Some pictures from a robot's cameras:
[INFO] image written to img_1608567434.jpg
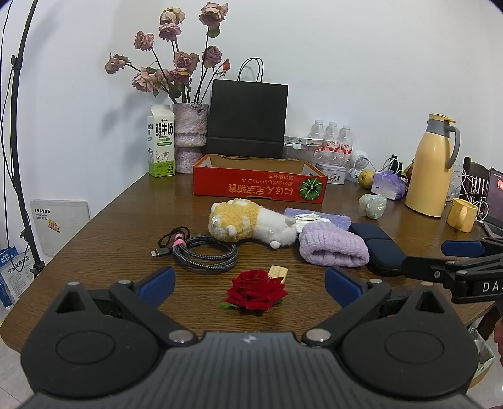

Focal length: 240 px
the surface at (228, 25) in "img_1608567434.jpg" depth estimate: 67.8 cm
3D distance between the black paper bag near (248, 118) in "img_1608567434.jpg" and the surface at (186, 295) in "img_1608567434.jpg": 61.9 cm
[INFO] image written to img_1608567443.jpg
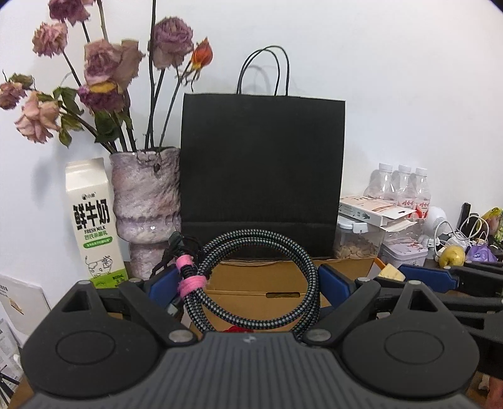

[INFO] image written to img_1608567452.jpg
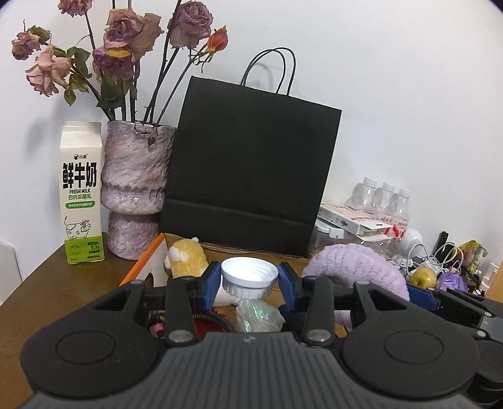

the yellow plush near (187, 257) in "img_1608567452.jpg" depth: 30.6 cm
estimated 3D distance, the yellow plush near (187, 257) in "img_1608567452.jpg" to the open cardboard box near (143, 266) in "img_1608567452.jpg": 6.3 cm
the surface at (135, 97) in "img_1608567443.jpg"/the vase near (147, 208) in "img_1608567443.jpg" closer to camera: The vase near (147, 208) in "img_1608567443.jpg"
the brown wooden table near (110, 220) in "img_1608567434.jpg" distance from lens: 39.0 cm
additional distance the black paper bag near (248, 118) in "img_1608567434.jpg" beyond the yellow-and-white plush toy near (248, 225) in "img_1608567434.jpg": 39.1 cm
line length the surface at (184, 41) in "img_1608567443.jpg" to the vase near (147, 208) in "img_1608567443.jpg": 23.8 cm
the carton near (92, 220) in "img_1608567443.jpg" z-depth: 29.5 cm
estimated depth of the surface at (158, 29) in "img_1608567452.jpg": 21.5 cm
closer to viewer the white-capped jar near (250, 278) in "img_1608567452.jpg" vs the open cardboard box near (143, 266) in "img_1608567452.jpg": The white-capped jar
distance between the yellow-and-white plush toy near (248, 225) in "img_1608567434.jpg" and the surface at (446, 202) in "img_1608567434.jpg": 87.3 cm
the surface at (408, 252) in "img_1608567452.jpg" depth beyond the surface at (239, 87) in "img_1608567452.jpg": 16.5 cm
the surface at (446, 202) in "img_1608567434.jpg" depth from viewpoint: 69.8 cm
